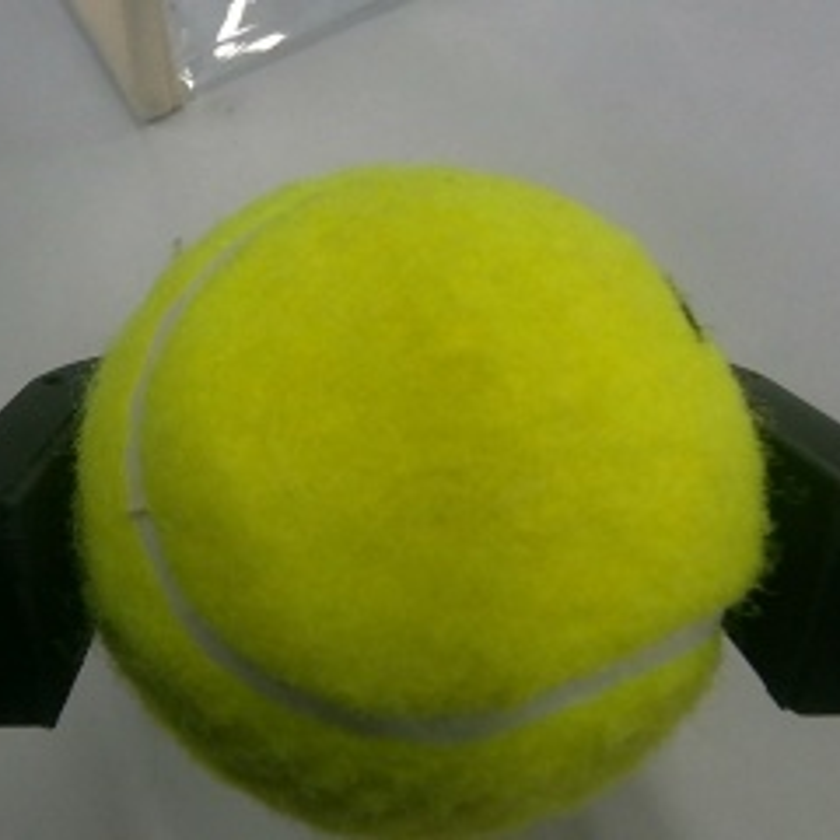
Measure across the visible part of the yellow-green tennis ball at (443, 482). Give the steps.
True size: about 6.3 cm
Opposite edges: (147, 698), (682, 309)
Size in the image = sqrt((682 - 147)^2 + (698 - 309)^2) = 661 px
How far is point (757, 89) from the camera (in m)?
0.159
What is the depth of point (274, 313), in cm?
7.0
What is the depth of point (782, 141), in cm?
15.5
